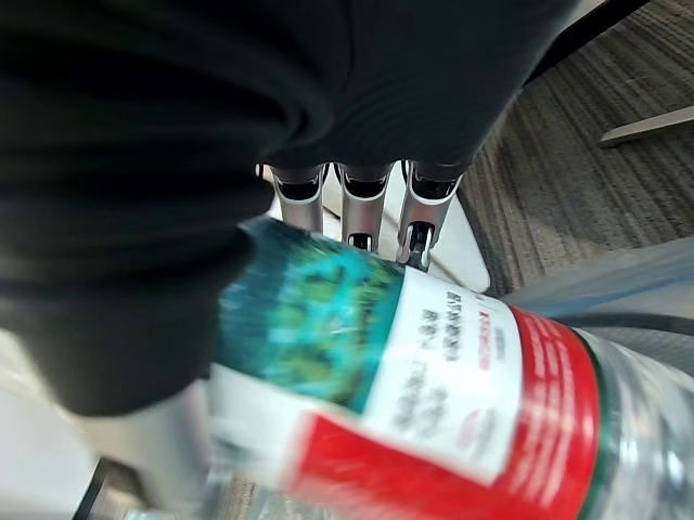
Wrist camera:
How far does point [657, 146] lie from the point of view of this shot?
42.3 centimetres from the camera.
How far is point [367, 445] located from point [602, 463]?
About 5.0 centimetres apart.
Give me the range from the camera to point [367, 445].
Close to 7.0 centimetres.
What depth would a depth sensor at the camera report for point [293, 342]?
Approximately 7.6 centimetres.
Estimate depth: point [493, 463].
That's 6.8 centimetres.
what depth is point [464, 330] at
I'd say 8.1 centimetres.
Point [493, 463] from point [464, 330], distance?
Just about 2.8 centimetres.
